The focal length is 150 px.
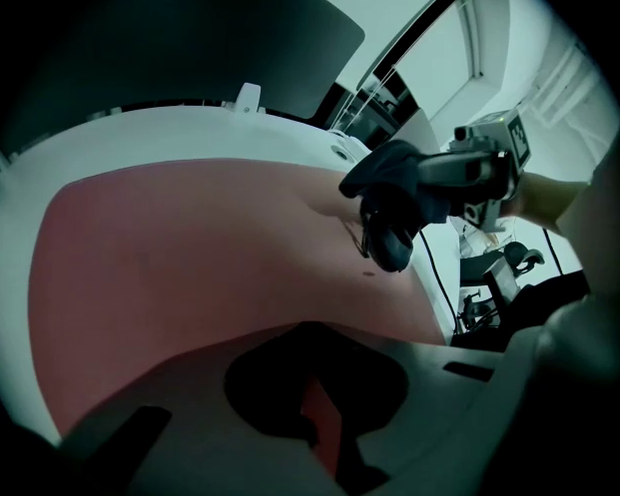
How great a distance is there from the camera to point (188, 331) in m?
0.069

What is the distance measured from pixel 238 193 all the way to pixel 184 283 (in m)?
0.098

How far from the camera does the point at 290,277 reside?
4.68 inches

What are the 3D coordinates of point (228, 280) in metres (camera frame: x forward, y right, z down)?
(0.096, -0.057, 0.023)

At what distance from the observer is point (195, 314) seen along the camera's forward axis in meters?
0.075

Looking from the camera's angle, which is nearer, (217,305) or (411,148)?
(217,305)

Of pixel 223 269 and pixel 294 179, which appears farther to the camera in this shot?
pixel 294 179

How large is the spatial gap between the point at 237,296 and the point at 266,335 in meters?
0.036

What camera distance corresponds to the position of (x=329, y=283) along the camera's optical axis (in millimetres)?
138

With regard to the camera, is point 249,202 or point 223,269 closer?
point 223,269

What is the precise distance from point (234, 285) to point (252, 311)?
0.073ft

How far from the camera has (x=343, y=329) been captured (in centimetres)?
12.6

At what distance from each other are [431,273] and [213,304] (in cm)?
33.5

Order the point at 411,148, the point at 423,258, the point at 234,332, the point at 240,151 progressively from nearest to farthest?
the point at 234,332, the point at 411,148, the point at 240,151, the point at 423,258

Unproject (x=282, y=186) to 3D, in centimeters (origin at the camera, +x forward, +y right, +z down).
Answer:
(17.1, -3.3, -7.4)

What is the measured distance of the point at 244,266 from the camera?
10.7 centimetres

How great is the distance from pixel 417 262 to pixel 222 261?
11.38 inches

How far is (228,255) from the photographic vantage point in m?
0.105

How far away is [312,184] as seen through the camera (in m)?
0.200

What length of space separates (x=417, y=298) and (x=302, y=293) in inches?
6.79

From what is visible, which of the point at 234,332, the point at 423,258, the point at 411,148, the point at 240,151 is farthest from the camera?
the point at 423,258

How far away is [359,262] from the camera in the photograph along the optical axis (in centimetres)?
16.0

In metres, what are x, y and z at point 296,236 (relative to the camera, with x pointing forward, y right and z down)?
(0.146, -0.014, -0.012)
